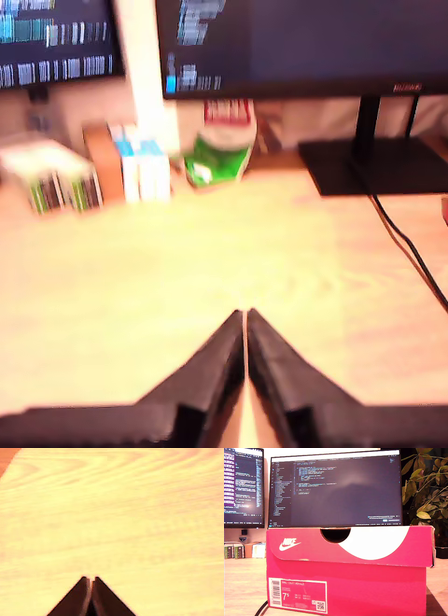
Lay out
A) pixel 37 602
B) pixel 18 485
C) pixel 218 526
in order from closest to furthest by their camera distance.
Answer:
pixel 37 602
pixel 218 526
pixel 18 485

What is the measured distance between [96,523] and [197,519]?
68 mm

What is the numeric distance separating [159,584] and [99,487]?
0.098 metres

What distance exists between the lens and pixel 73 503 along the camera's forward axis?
0.291 metres

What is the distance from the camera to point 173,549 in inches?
10.07

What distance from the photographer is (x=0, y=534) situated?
0.899ft

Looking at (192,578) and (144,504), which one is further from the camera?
(144,504)

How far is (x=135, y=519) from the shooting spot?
27.5 cm

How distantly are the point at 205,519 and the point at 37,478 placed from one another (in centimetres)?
13.4

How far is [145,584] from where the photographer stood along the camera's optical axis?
23.9 centimetres

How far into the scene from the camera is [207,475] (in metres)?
0.303

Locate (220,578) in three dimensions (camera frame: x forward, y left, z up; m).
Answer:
(0.239, -0.063, -0.027)

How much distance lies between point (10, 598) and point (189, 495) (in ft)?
0.472

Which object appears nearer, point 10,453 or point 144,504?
point 144,504

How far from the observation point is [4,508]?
0.292 m

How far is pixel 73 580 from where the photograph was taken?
0.800 feet

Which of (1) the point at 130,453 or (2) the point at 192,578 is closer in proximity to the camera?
(2) the point at 192,578

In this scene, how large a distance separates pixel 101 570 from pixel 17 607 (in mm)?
55

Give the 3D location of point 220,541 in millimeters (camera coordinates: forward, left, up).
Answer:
(258, -69, -6)

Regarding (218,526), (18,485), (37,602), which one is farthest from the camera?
(18,485)

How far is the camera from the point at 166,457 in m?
0.322

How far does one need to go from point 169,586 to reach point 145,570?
18 millimetres

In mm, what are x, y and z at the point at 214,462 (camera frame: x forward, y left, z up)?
(313, -80, 55)
